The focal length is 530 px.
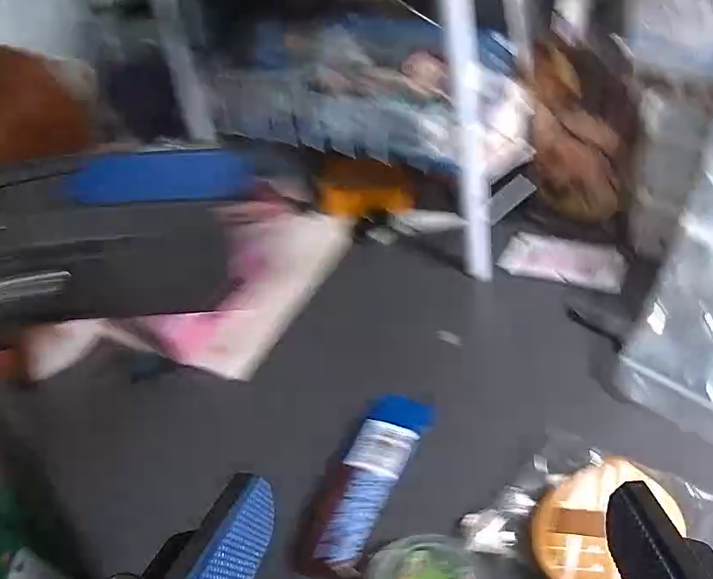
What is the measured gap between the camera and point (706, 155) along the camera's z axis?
0.813ft

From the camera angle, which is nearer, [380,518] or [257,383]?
[380,518]

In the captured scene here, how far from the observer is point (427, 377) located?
31.8 cm

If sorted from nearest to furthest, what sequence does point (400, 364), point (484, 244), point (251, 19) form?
1. point (400, 364)
2. point (484, 244)
3. point (251, 19)

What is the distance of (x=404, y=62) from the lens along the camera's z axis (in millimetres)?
381

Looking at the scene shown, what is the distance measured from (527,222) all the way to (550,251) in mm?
45

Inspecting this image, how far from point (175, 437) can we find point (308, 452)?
97 millimetres

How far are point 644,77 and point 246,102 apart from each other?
35.9 centimetres

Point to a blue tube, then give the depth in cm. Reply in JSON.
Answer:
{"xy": [368, 483], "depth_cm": 25.3}

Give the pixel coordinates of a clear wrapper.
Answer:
(587,539)

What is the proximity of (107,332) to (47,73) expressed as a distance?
8.69 inches

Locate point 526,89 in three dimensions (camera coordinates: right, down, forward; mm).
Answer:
(122, -153, 366)

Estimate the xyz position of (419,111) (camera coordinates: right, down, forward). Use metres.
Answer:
(0.042, -0.129, 0.368)

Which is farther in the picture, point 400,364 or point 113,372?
point 113,372

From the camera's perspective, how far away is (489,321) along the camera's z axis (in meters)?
0.345

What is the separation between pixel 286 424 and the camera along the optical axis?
0.313m

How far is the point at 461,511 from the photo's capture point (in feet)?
0.801

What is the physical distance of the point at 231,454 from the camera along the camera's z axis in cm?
30.4

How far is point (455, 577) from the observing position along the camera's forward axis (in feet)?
0.647
